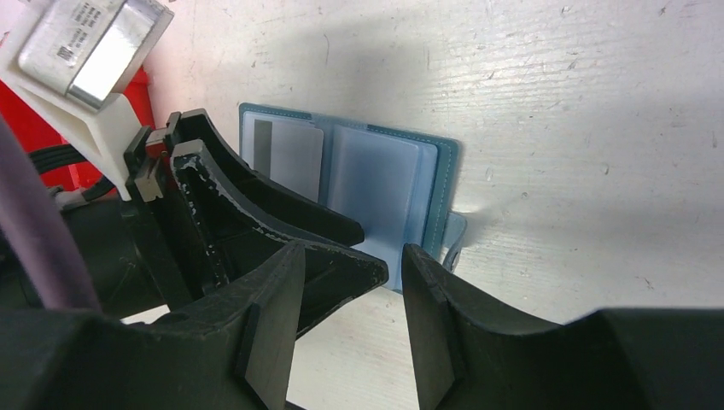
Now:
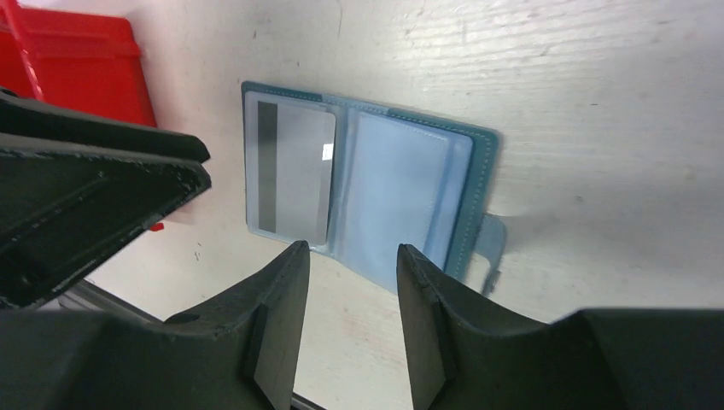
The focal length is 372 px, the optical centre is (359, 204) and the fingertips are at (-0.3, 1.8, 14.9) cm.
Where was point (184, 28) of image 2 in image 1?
[191, 59]
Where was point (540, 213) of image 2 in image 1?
[494, 208]
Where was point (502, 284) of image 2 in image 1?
[467, 272]
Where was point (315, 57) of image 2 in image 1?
[306, 82]
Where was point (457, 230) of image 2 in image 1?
[427, 226]
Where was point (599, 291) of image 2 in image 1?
[546, 274]
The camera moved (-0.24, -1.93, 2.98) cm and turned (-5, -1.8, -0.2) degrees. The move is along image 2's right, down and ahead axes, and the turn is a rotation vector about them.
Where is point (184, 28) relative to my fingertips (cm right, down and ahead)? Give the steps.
Match in image 1: (191, 59)
Lens distortion: small
With the camera's turn undone = (191, 59) rotated by (5, 1.8, 0.2) degrees = (199, 22)
Parallax in x = 199 - 184 = 15 px
Pixels from centre = 199 - 359 = -160 px
Depth = (focal length · move right - pixels from centre · move ahead) / parallax = (372 · (-0.24) - (-160) · 2.98) / 15 = (-89.28 - (-476.8)) / 15 = 387.52 / 15 = 25.8 cm
Right of the camera ≈ -12.3 cm
Down from the camera ≈ -12.4 cm
From the fingertips = (right, down, depth) - fingertips = (-12.3, -12.4, 25.8) - (-0.3, 1.8, 14.9) = (-12.0, -14.2, 10.9) cm
Would the fingertips close on that exact spot? no
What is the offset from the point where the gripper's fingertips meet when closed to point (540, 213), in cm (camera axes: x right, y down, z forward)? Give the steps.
Match in image 1: (494, 208)
Lens distortion: small
With the camera's turn undone = (494, 208) rotated by (5, 1.8, 0.2) degrees = (508, 176)
Parallax in y = 176 - 213 = -37 px
Pixels from centre = 176 - 204 = -28 px
Depth = (focal length · move down - pixels from centre · move ahead) / parallax = (372 · (-1.93) - (-28) · 2.98) / (-37) = (-717.96 - (-83.44)) / (-37) = -634.52 / (-37) = 17.1 cm
Right of the camera = (x - centre x) · depth / focal length = (540 - 359) · 17.1 / 372 = 8.3 cm
Down from the camera = (y - centre y) · depth / focal length = (213 - 204) · 17.1 / 372 = 0.4 cm
From the fingertips = (right, down, depth) - fingertips = (8.3, 0.4, 17.1) - (-0.3, 1.8, 14.9) = (8.6, -1.4, 2.2) cm
Would the fingertips close on that exact spot? no
